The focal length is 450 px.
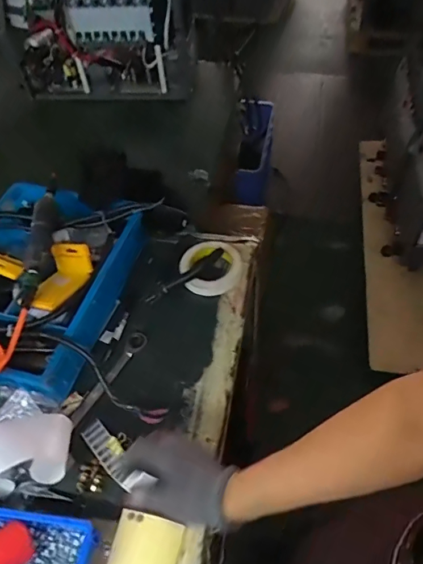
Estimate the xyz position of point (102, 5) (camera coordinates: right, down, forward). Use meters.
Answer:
(-0.263, -0.667, 1.070)

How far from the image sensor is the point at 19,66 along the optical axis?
1.194 metres

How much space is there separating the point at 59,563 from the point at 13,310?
368 mm

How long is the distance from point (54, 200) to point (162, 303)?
0.938 feet

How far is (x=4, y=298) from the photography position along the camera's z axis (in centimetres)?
77.8

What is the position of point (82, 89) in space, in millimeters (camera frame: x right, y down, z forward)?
(-363, -540, 1250)

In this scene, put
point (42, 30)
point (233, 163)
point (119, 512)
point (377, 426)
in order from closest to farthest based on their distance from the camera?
point (377, 426), point (119, 512), point (42, 30), point (233, 163)

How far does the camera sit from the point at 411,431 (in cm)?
37.6

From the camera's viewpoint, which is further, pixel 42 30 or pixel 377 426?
pixel 42 30

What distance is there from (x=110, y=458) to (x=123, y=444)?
2.4cm

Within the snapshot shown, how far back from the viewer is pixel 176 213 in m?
0.843

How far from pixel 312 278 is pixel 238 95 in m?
0.751

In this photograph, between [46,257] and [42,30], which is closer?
[46,257]

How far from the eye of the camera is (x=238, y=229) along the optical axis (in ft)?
4.416

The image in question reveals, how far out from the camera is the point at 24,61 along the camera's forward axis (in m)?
1.188

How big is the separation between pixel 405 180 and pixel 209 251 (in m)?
1.115

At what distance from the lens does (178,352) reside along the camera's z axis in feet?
2.356

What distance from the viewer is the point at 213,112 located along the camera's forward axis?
1.286 metres

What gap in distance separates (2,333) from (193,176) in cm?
52.8

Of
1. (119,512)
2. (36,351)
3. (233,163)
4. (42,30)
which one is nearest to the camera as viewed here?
(119,512)

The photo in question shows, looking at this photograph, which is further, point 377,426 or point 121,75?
point 121,75

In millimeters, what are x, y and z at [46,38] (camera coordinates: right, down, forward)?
(-450, -662, 1212)

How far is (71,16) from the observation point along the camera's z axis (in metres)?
1.092
